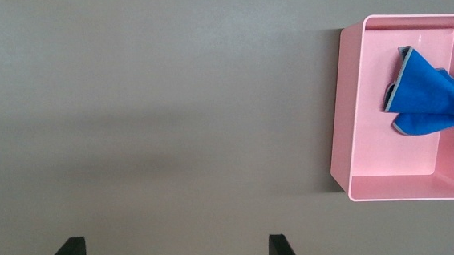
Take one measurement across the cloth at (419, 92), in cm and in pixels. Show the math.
Physical size ≈ 15.3 cm
Edge pixels: (419, 53), (419, 134)
Size in pixels = 134 - 53 = 81 px
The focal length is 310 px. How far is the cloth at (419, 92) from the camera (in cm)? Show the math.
Depth = focal length * physical size / size in pixels = 310 * 15.3 / 81 = 58.6 cm
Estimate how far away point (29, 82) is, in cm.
61.2
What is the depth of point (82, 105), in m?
0.621
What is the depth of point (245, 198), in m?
0.663
